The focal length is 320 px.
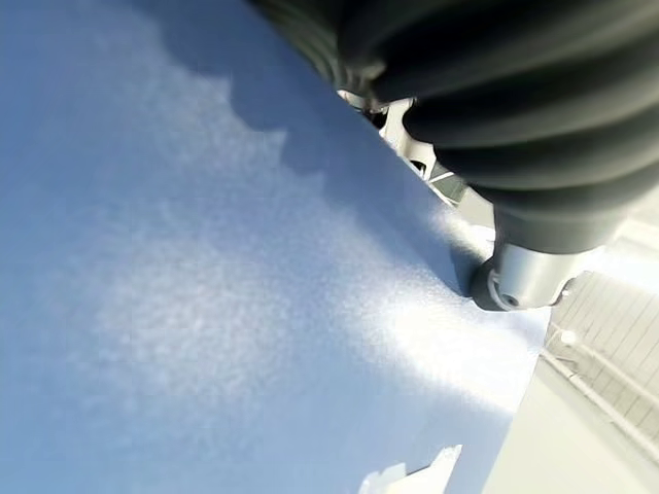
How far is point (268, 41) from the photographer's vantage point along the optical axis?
0.224ft

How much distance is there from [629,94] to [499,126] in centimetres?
1.8

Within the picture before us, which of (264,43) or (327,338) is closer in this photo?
(264,43)

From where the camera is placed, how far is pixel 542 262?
0.091 metres

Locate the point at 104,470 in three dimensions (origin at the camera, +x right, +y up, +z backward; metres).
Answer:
(-0.054, -0.048, -0.074)

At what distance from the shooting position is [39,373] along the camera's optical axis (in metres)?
0.063

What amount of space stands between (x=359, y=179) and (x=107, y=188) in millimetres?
57

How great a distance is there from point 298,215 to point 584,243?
0.072m

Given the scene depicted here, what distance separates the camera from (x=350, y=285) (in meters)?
0.097

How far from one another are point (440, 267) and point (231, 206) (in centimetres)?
7.2

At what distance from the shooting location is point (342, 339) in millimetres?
101

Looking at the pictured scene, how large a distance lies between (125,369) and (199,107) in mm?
58

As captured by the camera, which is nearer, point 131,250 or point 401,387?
point 131,250

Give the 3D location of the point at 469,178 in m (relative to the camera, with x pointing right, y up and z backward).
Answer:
(0.032, 0.021, -0.077)

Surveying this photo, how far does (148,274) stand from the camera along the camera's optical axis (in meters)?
0.069

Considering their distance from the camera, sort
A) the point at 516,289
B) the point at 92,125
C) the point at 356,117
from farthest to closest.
the point at 516,289, the point at 356,117, the point at 92,125

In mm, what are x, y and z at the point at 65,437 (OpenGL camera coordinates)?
(-57, -37, -68)

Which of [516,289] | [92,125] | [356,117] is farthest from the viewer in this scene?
[516,289]

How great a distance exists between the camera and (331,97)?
0.251 feet

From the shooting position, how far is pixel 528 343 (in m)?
0.160

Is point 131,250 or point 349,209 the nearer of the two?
point 131,250

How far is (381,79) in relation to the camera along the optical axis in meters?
0.070

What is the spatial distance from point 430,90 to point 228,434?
0.322ft
